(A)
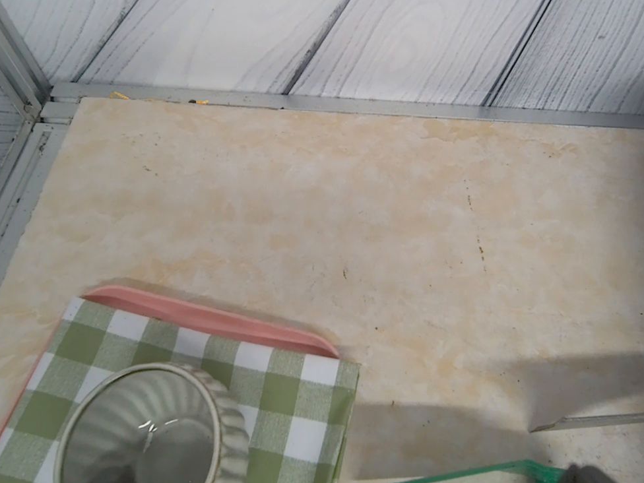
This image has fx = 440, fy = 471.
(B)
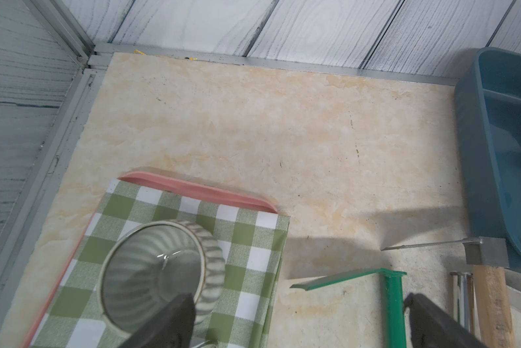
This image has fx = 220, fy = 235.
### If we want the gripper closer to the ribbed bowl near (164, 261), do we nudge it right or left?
left

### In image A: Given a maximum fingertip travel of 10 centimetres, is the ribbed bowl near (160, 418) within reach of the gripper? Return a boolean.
false

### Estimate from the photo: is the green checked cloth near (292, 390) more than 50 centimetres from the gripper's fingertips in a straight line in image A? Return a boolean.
false

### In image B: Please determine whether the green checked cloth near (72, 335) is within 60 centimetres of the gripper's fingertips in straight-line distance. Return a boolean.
true

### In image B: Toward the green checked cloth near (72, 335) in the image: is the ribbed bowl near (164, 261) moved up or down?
down

